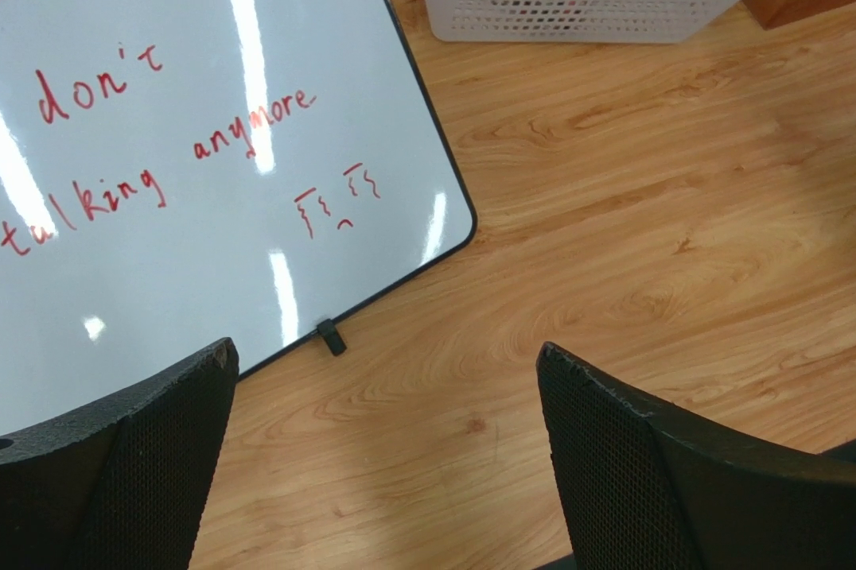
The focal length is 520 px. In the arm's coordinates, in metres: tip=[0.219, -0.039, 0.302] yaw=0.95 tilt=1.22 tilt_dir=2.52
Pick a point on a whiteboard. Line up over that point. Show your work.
Whiteboard: pixel (121, 221)
Spot straight below the gripper: (384, 432)
Error right in the picture ≈ -0.187 m
Error up in the picture ≈ 0.131 m
Picture right, in the arm's axes = (cos(yaw), sin(yaw)) = (cos(0.95), sin(0.95)) = (0.582, 0.813)
Picture up, in the arm's axes = (-sin(yaw), cos(yaw)) = (-0.813, 0.582)
Move = error right × picture right + error up × picture up = -0.187 × (0.582, 0.813) + 0.131 × (-0.813, 0.582) = (-0.215, -0.076) m
Goal = tip + move = (0.219, -0.039) + (-0.215, -0.076) = (0.004, -0.115) m
Distance to move = √((-0.215)² + (-0.076)²) = 0.228 m
Lined up before moving (within 0.02 m)? 0.228 ≥ 0.02, so no
